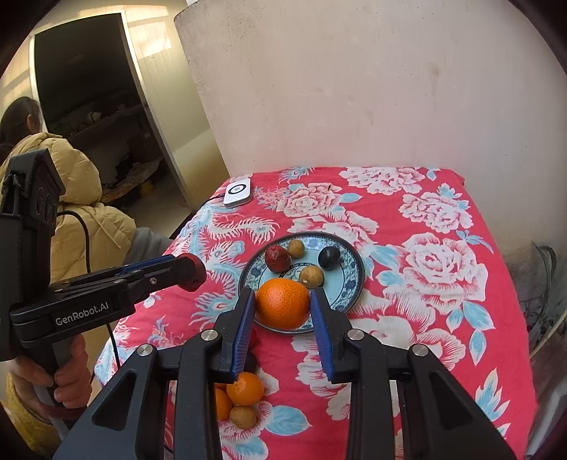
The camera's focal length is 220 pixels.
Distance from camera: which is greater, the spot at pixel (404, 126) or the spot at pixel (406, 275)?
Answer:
The spot at pixel (404, 126).
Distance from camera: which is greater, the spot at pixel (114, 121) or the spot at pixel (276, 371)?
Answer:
The spot at pixel (114, 121).
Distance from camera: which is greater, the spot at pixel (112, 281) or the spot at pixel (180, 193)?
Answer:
The spot at pixel (180, 193).
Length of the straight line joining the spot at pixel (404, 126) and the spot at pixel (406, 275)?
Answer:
31.3cm.
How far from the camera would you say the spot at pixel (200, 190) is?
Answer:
161.4cm.
